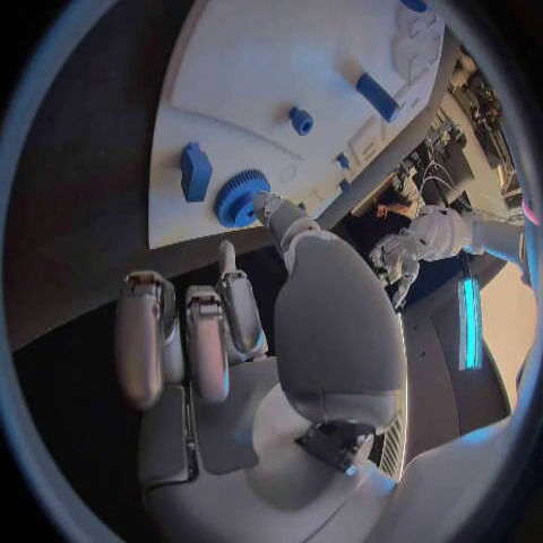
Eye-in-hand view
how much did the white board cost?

can't tell from the photo

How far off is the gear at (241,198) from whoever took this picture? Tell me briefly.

Close to 13.2 cm.

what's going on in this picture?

a robot hand is reaching toward a blue gear on a white board that holds several other blue parts, with another robot hand off to the right.

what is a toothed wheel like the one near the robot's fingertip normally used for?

it meshes with other toothed parts to pass along turning motion.

